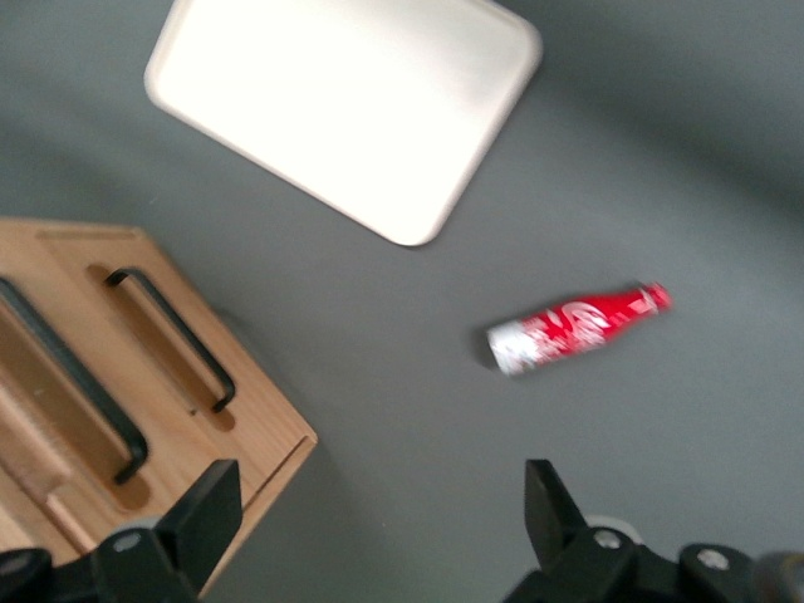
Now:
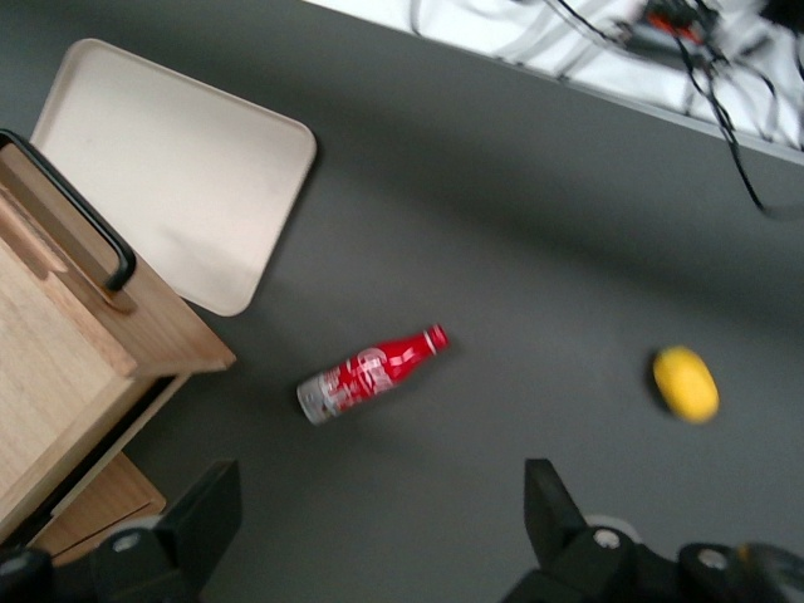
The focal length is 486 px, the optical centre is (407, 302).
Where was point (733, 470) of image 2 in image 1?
out of view
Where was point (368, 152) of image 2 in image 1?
[598, 67]
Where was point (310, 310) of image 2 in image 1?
[506, 249]
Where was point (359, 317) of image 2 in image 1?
[562, 262]
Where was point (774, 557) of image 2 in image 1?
on the gripper
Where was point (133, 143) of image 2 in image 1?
[304, 27]
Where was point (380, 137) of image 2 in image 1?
[615, 49]
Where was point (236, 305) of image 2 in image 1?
[420, 235]
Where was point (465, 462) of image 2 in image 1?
[657, 427]
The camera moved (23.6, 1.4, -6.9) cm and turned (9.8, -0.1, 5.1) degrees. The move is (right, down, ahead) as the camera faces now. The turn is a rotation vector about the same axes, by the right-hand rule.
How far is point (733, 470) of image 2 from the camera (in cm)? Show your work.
Same point in image 1: out of view, so can't triangulate
Depth: about 56.1 cm
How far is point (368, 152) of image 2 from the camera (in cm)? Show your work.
Same point in image 1: (598, 67)
Lens distortion: small
With the camera's turn undone = (598, 67) rotated by (-9.8, 0.1, -5.1) degrees = (570, 148)
Shift in x = 570 - 368 = 202 px
Pixels from centre = 570 - 407 = 163 px
Depth = (focal length * move right - pixels from centre * move ahead) / shift = (486 * 23.6 - 163 * (-6.9)) / 202 = (11469.6 - (-1124.7)) / 202 = 12594.3 / 202 = 62.3 cm
